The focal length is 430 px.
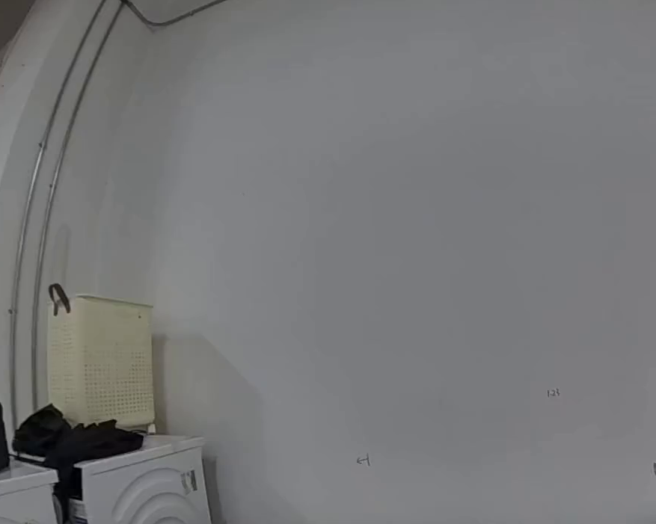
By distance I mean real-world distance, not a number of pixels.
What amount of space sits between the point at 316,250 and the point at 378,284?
283 mm

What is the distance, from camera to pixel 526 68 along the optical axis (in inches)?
58.32

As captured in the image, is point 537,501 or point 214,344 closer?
point 537,501

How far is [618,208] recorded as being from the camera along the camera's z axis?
1.209m

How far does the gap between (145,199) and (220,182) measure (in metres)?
0.491

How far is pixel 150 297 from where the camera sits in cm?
191.7

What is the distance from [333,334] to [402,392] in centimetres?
32.1

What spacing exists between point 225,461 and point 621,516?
4.852 feet

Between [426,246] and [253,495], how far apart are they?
113.6 centimetres

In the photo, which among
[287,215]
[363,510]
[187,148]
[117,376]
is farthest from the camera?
[187,148]

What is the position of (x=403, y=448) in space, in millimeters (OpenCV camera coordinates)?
(227, 611, 1295)

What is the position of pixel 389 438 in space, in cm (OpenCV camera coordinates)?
(18.3, 58.2, 132.3)

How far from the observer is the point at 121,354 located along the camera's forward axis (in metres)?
1.506

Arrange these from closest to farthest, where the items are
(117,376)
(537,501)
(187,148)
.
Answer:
1. (537,501)
2. (117,376)
3. (187,148)

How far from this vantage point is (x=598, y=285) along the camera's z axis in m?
1.174

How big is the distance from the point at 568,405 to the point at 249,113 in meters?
1.798

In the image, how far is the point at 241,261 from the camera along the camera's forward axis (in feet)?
5.699

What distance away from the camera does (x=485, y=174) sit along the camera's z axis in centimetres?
142.5

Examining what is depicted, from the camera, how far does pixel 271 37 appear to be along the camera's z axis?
2.062 m

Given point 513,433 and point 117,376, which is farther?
point 117,376

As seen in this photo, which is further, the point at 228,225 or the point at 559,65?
the point at 228,225

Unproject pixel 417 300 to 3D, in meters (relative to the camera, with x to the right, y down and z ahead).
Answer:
(0.299, 0.127, 1.402)

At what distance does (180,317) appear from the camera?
1810 mm
